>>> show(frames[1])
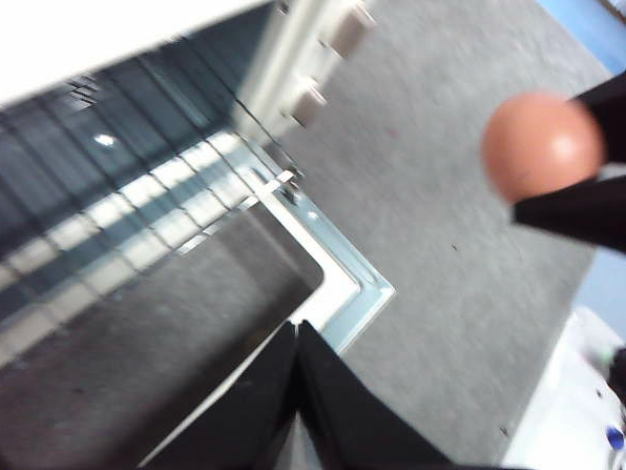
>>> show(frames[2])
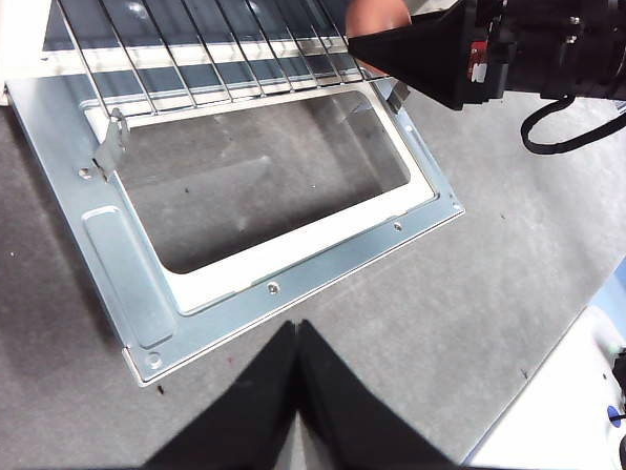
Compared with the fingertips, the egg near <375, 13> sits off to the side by 5.2 cm right.
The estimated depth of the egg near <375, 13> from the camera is 32.9 cm.
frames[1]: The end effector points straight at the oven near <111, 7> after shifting 6.8 cm left and 8.2 cm up.
